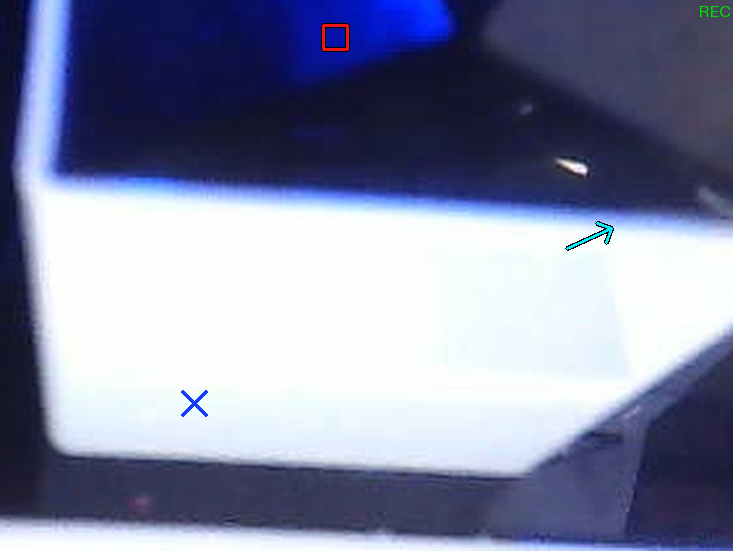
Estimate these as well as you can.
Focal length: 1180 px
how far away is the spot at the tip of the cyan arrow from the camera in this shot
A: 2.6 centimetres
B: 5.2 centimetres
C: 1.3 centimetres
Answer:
B
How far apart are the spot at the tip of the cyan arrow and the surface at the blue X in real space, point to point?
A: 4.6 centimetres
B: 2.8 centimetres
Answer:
B
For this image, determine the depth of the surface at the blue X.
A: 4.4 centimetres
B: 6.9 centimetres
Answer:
B
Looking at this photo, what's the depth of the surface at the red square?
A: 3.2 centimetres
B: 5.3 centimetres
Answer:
B
